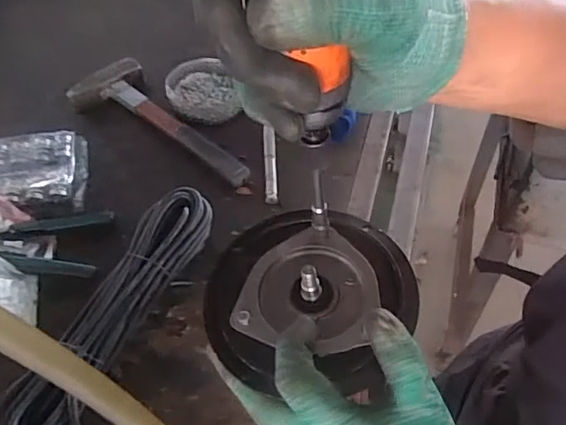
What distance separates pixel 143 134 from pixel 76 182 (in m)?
0.131

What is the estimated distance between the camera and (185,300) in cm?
66.5

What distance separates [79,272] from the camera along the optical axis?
68.8 cm

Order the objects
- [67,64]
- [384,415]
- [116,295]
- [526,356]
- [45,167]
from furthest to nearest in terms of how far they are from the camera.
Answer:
[67,64], [45,167], [116,295], [526,356], [384,415]

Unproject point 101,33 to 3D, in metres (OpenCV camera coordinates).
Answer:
(-0.356, -0.352, 1.177)

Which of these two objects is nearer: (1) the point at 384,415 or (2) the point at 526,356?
(1) the point at 384,415

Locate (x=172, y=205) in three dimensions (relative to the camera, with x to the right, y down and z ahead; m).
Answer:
(-0.137, -0.003, 0.706)

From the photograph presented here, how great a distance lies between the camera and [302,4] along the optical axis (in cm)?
19.7

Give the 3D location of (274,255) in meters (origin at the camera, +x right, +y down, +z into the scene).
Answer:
(-0.004, 0.032, 0.366)

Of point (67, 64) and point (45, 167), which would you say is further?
point (67, 64)

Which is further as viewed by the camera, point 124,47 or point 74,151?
point 124,47

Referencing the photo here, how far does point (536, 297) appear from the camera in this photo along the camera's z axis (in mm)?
343

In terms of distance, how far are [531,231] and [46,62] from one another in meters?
0.956

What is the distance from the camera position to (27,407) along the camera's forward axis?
1.782 feet

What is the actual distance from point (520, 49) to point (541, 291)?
6.49 inches

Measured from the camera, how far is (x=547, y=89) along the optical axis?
29.1 centimetres

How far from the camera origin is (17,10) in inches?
46.05

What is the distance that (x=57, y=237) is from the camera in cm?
73.9

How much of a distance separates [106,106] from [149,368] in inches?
18.89

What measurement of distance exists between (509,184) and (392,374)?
75.0 centimetres

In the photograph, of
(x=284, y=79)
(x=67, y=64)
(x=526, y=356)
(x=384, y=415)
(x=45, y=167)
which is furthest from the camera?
(x=67, y=64)

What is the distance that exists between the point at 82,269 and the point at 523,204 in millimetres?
714

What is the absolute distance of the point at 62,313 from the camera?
2.239 feet
